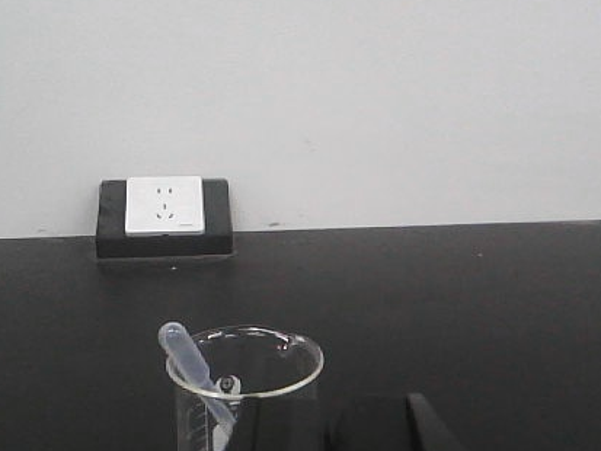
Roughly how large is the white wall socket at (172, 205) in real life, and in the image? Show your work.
True size ≈ 8.6 cm
Edges: (125, 205), (203, 205)
Apparent size = 203 - 125 = 78 px
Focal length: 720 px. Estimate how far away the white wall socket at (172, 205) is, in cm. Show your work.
Depth = focal length · true size / apparent size = 720 · 8.6 / 78 = 79.4 cm
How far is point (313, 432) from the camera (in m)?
0.10
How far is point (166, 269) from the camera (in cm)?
76.0
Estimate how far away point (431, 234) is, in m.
0.89
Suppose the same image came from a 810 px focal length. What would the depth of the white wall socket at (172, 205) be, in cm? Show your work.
Depth = focal length · true size / apparent size = 810 · 8.6 / 78 = 89.3 cm
